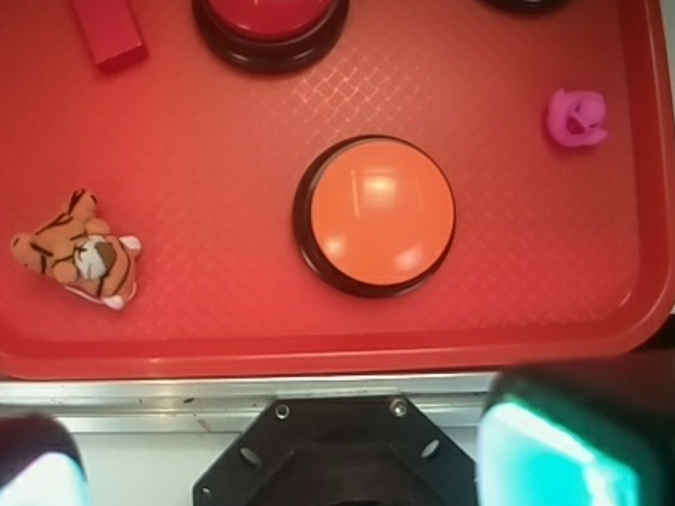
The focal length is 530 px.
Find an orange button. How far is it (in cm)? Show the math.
Position in the image: (377, 211)
Edge pixels: (294, 216), (455, 216)
Size in the image = 455 - 294 = 161 px
True size: about 7.8 cm
Distance from the camera = focal length * true size / size in the image = 530 * 7.8 / 161 = 25.7 cm
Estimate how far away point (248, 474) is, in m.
0.26
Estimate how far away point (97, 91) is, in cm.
28.6
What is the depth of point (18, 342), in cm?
27.7
